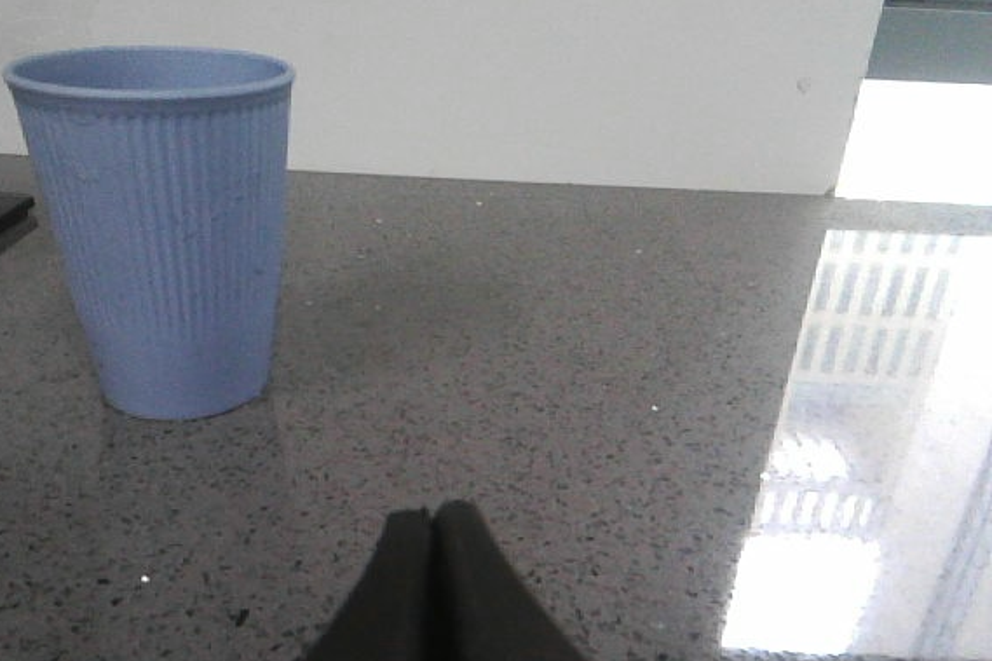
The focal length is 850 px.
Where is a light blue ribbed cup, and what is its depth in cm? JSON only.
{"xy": [154, 225], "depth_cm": 24.1}
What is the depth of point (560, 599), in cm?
21.6
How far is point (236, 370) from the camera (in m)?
0.281
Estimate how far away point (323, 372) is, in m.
0.316
